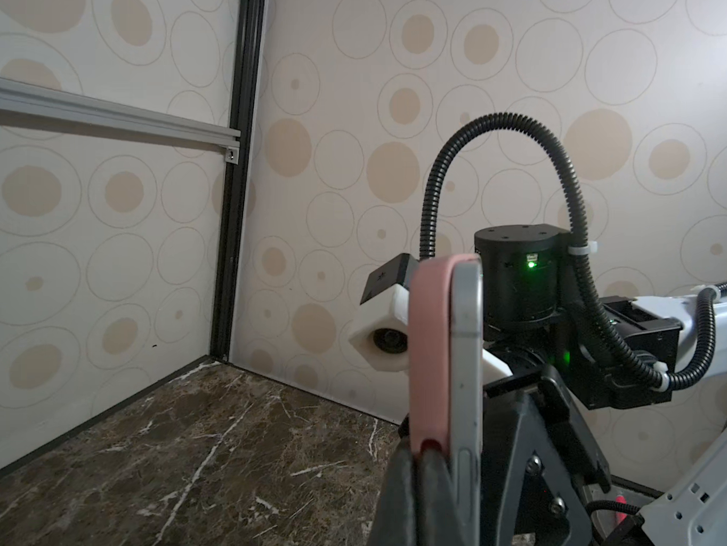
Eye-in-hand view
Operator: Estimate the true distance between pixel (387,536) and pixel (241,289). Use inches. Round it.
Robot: 32 in
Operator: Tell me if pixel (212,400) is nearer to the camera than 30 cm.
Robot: no
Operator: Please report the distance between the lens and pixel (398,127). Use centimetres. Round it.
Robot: 65 cm
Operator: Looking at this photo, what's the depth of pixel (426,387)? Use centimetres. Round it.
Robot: 8 cm
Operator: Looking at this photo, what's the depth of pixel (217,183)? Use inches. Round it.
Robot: 30 in
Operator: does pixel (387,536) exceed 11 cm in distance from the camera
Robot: no
